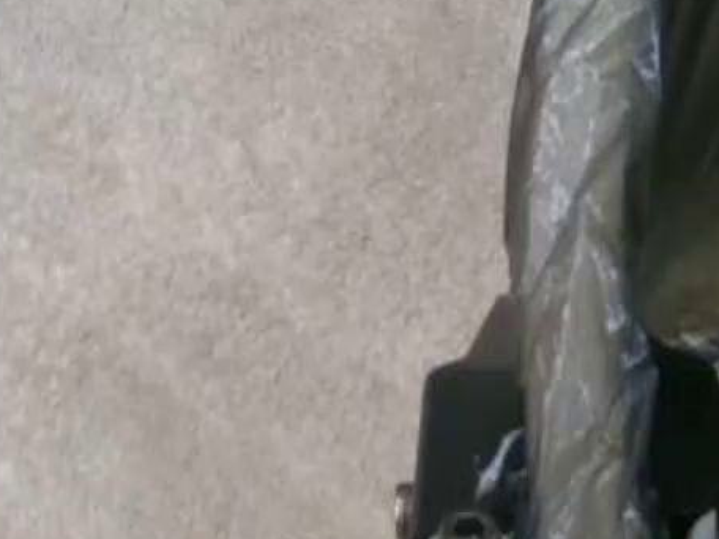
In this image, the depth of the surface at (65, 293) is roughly 35 centimeters.
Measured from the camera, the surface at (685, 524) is 10 centimeters away.
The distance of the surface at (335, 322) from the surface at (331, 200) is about 4 centimeters.
